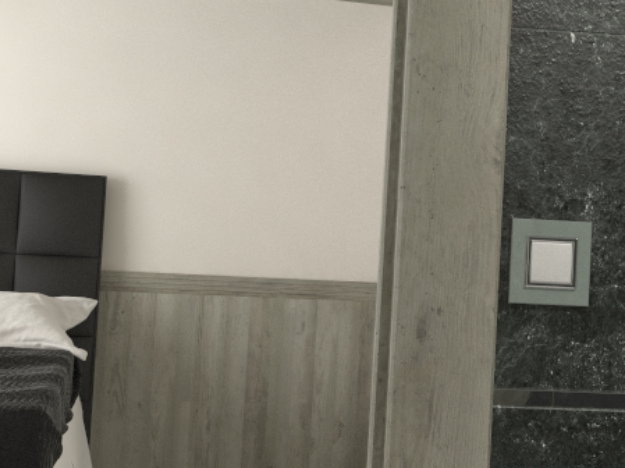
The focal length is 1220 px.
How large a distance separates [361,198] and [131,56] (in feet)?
4.70

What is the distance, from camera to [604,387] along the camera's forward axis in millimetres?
1818

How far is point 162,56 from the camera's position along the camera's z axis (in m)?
6.63

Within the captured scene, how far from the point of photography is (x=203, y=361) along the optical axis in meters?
6.64

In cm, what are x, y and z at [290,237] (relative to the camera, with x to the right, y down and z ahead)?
(-11, 2, 672)

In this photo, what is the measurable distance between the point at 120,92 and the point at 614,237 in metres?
5.05

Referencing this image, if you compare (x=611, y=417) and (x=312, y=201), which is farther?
(x=312, y=201)

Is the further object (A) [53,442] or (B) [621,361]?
(A) [53,442]

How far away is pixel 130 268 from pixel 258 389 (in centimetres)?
93

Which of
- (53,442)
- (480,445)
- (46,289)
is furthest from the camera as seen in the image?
(46,289)

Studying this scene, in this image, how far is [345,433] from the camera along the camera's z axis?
22.1 feet

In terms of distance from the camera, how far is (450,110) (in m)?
1.82

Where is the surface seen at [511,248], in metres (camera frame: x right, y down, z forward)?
(0.30, 0.02, 1.82)

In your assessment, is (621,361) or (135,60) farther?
(135,60)

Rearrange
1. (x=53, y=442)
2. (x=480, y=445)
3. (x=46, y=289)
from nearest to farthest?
(x=480, y=445) → (x=53, y=442) → (x=46, y=289)

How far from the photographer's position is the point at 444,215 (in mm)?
1812

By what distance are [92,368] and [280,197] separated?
4.32ft

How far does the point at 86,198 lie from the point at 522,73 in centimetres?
483

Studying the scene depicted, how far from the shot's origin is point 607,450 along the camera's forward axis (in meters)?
1.82

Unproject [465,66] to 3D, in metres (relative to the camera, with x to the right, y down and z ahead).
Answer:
(0.23, -0.25, 1.82)

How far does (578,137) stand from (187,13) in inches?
199

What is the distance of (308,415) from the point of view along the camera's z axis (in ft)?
22.0

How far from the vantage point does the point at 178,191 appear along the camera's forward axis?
21.8 feet
